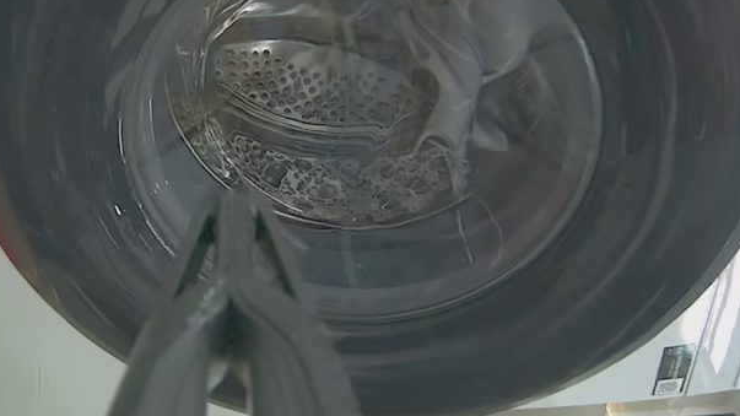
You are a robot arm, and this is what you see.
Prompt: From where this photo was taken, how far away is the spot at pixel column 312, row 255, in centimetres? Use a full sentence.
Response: The spot at pixel column 312, row 255 has a depth from the camera of 47.7 centimetres.

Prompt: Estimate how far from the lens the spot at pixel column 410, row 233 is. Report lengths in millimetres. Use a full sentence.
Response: Measured from the camera, the spot at pixel column 410, row 233 is 463 millimetres away.

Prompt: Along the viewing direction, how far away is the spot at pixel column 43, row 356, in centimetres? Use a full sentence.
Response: From where the picture was taken, the spot at pixel column 43, row 356 is about 51.1 centimetres away.

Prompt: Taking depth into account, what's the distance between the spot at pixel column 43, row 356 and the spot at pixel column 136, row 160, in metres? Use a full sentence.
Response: The spot at pixel column 43, row 356 and the spot at pixel column 136, row 160 sit about 0.264 metres from each other.

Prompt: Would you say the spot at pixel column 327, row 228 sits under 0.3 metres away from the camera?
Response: no

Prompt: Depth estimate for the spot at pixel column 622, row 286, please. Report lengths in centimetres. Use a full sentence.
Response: The camera sees the spot at pixel column 622, row 286 at a depth of 42.7 centimetres.

